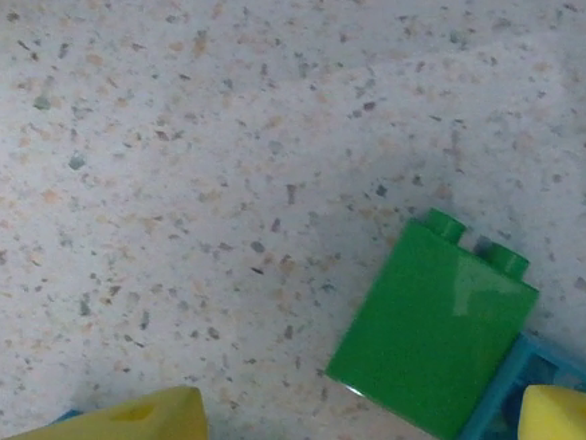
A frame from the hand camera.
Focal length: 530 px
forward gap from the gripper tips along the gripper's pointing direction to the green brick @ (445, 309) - 2.3 cm
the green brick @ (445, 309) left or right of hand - Right
